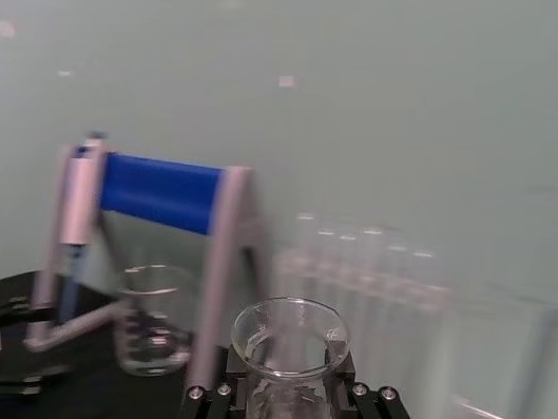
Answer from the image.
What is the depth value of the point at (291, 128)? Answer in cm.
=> Close to 46.3 centimeters.
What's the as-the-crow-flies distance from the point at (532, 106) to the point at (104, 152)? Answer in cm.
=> That's roughly 44.5 centimeters.
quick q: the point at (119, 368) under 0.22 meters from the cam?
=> no
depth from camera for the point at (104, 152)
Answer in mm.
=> The point at (104, 152) sits about 501 millimeters away.
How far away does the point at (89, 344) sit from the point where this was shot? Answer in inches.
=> 22.2 inches, roughly.
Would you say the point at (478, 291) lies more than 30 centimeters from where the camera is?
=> yes
